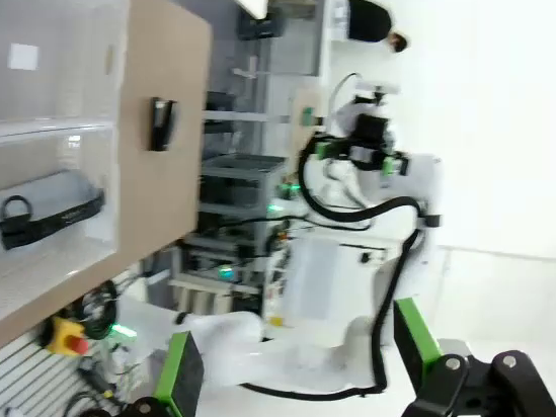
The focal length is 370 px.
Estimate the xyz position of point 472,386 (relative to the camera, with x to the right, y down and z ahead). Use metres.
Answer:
(0.056, 0.051, 0.088)

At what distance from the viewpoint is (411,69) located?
340.9 cm

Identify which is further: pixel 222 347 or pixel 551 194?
pixel 551 194

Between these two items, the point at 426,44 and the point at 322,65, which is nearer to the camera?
the point at 322,65

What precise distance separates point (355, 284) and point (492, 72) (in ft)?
8.983

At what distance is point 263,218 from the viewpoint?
8.107ft

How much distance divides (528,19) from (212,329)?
4115 millimetres

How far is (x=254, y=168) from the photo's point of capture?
2.608 metres

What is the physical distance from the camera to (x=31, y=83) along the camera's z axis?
1.379ft

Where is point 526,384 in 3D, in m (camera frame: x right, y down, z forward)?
(0.070, 0.050, 0.079)

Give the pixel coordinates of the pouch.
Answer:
[45,207]

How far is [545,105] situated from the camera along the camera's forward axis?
300.1 cm

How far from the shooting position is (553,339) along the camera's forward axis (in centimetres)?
335.6

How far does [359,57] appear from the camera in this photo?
3554mm

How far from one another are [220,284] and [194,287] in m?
0.202

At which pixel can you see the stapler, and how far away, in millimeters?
[162,123], 762 millimeters

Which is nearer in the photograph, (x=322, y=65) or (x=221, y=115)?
(x=221, y=115)

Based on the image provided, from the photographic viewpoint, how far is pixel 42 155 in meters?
0.471

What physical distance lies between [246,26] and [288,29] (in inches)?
24.20
